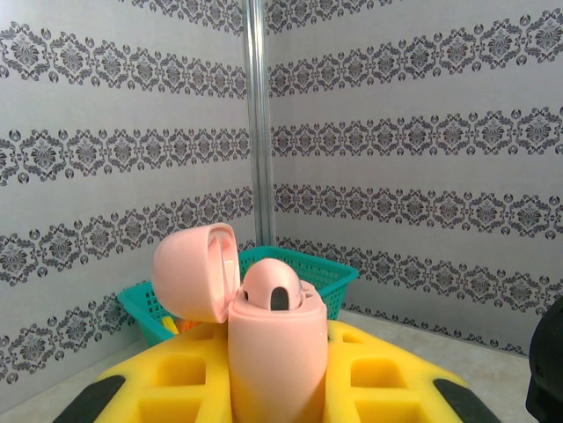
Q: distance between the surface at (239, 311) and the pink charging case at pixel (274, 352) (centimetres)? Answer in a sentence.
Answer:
The surface at (239, 311) and the pink charging case at pixel (274, 352) sit about 1.0 cm from each other.
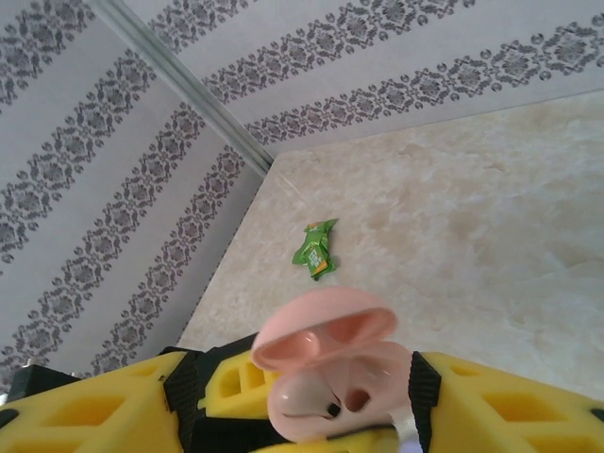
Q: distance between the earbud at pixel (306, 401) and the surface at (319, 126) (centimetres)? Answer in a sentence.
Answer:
The earbud at pixel (306, 401) and the surface at (319, 126) sit about 69.5 cm from each other.
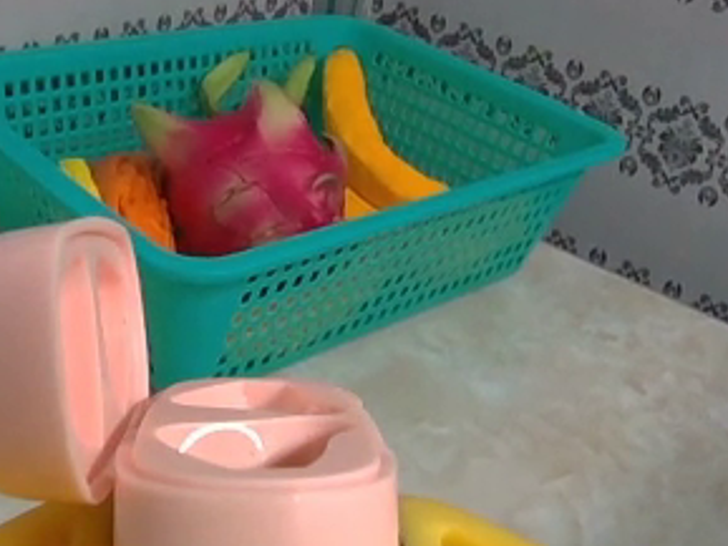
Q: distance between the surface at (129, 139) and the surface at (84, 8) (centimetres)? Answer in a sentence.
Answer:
The surface at (129, 139) and the surface at (84, 8) sit about 9.1 cm from each other.
